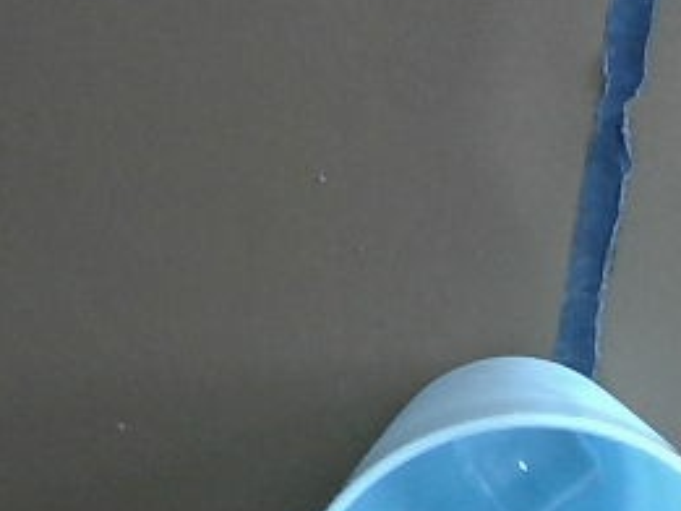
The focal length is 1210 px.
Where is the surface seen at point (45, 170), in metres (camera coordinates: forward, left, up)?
(0.264, 0.062, 0.018)

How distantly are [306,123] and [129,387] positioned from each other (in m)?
0.07

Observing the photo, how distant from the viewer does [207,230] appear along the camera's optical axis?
10.32 inches

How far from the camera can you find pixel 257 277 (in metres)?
0.26

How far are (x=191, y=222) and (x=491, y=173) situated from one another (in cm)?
6.5

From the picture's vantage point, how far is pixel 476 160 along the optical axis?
0.25 metres

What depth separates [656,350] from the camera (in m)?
0.26

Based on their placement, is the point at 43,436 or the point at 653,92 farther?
the point at 43,436

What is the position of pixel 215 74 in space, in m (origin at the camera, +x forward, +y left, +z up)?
(0.257, 0.026, 0.038)

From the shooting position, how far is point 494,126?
25.3 centimetres

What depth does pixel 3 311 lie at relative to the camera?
0.27 m

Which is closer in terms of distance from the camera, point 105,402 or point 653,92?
point 653,92

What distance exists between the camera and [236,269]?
26.3cm

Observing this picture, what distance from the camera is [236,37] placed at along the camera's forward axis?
25.5cm

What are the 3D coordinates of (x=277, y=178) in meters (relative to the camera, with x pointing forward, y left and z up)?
(0.259, 0.013, 0.017)

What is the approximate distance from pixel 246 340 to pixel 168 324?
0.02 m

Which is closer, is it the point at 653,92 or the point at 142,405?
the point at 653,92

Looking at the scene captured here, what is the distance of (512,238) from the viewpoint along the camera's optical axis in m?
0.26

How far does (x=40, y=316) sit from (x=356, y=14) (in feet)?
0.31
